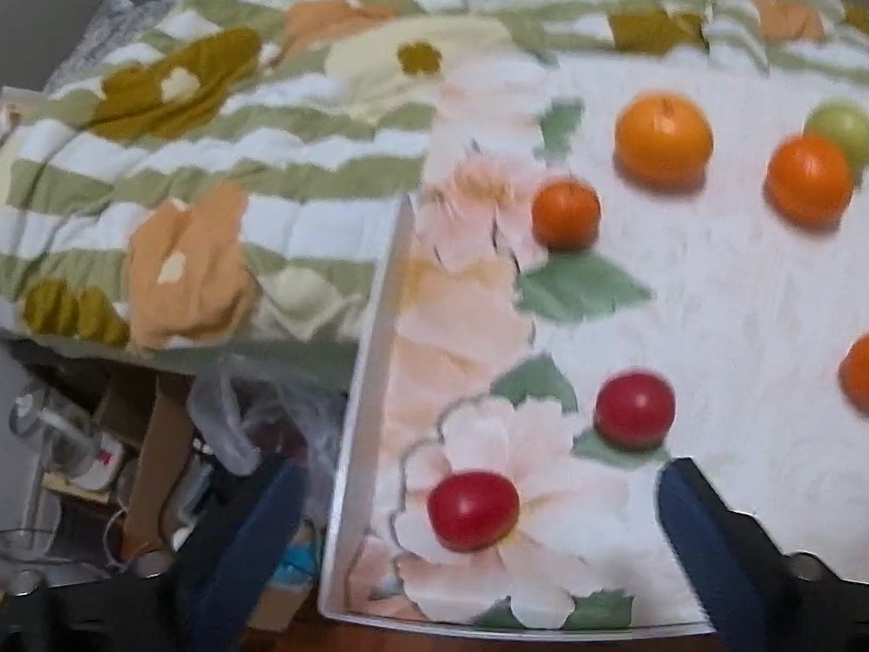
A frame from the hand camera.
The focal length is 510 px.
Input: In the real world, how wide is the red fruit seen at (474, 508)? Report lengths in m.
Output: ~0.035m
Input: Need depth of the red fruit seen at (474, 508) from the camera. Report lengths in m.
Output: ~0.179m
